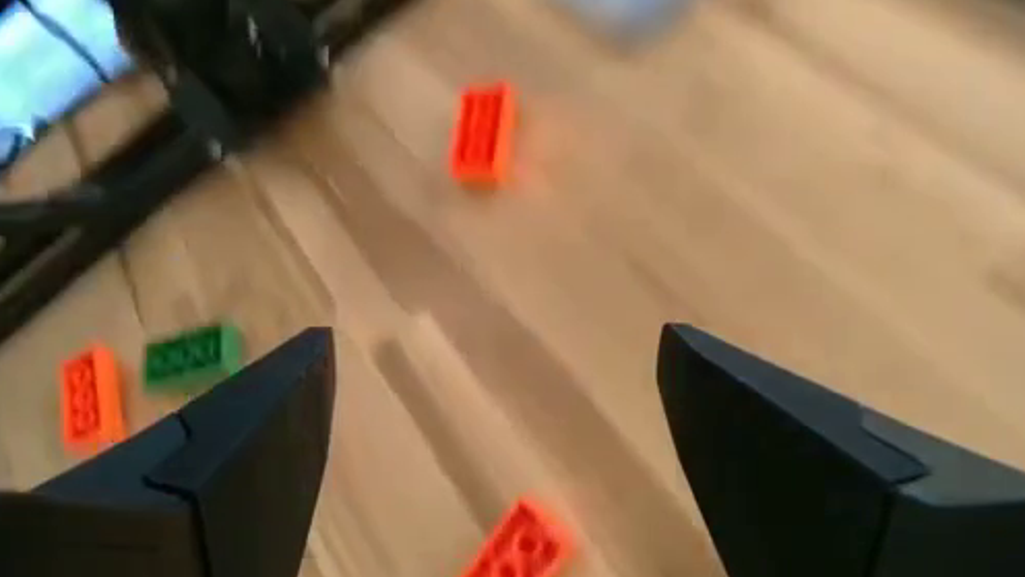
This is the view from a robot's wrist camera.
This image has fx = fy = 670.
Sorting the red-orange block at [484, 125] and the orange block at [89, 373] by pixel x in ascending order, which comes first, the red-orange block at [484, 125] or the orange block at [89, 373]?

The orange block.

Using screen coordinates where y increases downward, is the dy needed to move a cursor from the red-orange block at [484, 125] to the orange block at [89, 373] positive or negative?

Positive.

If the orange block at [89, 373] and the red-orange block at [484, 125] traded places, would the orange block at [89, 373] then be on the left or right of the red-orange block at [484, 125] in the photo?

Right.

